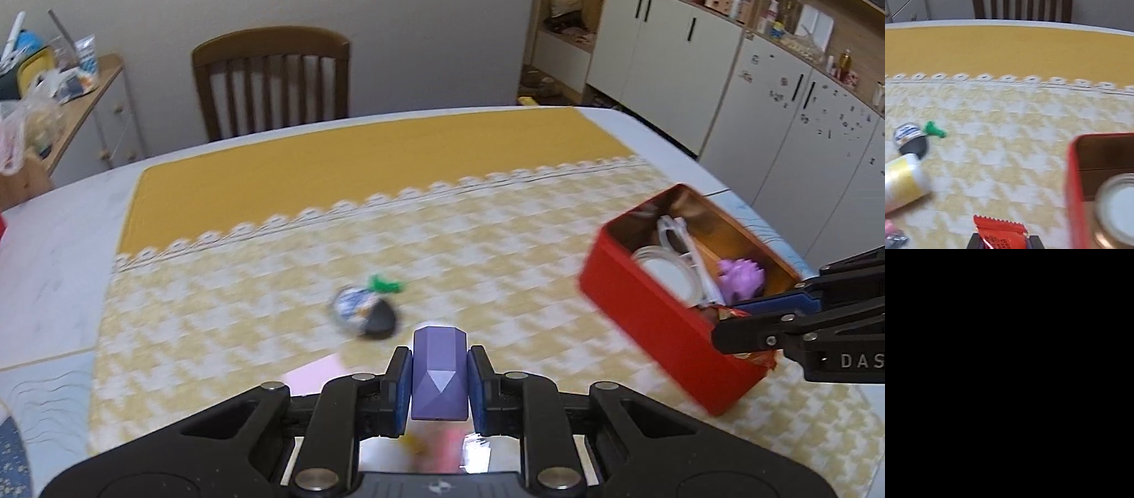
From where this photo was taken, how far away is the open red tin near (1072,175)?
25.3 centimetres
what is distance of the small dark bottle near (910,139) to the camera
35.8 centimetres
What distance is the point at (1119,125) from the camera at?
37.5 centimetres
How much larger is the depth of the point at (935,22) than that of the point at (1070,227)?
36.1 centimetres
